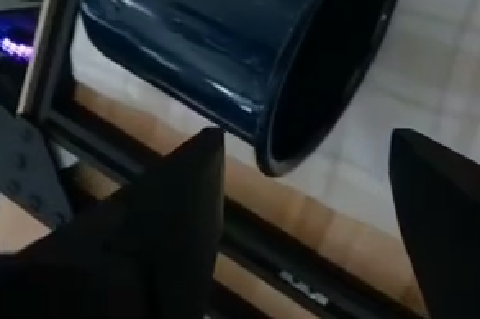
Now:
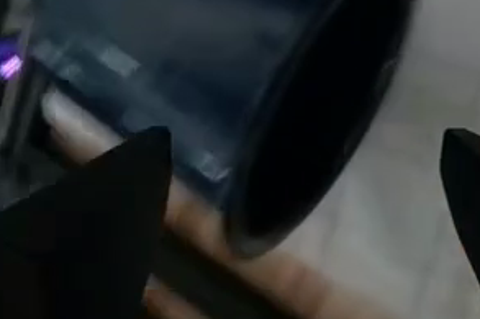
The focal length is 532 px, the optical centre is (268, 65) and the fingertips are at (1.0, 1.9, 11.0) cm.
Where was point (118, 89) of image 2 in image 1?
[163, 42]
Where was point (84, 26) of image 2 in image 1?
out of view
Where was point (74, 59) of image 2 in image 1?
[124, 18]
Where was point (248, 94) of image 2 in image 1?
[274, 43]
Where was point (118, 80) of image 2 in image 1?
[163, 35]
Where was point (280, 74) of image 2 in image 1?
[300, 25]
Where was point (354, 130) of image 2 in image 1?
[356, 71]
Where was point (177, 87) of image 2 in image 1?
[214, 38]
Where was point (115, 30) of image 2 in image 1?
out of view
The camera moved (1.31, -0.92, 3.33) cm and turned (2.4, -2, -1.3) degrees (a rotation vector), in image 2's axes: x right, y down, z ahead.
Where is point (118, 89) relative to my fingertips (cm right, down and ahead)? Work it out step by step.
Match in image 1: (163, 42)
Lens distortion: small
Corrected for the turn = (163, 42) rotated by (-2.4, 2, 1.3) degrees = (183, 62)
Shift in x = 183 - 118 = 65 px
Pixels from centre = 183 - 268 = -85 px
Depth = (focal length * move right - pixels from centre * move ahead) / shift = (532 * 1.31 - (-85) * 3.33) / 65 = (696.92 - (-283.05)) / 65 = 979.97 / 65 = 15.1 cm
Right of the camera = (x - centre x) * depth / focal length = (118 - 268) * 15.1 / 532 = -4.3 cm
Down from the camera = (y - centre y) * depth / focal length = (89 - 65) * 15.1 / 532 = 0.7 cm
From the fingertips = (right, down, depth) - fingertips = (-4.3, 0.7, 15.1) - (1.0, 1.9, 11.0) = (-5.3, -1.2, 4.1) cm
Between the fingers? no
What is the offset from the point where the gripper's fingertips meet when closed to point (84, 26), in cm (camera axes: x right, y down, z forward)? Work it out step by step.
Match in image 1: out of view, so can't triangulate
Depth ~ 15.5 cm
Right of the camera = (x - centre x) * depth / focal length = (84 - 268) * 15.5 / 532 = -5.4 cm
Down from the camera = (y - centre y) * depth / focal length = (26 - 65) * 15.5 / 532 = -1.1 cm
From the fingertips = (right, down, depth) - fingertips = (-5.4, -1.1, 15.5) - (1.0, 1.9, 11.0) = (-6.4, -3.0, 4.5) cm
Between the fingers? no
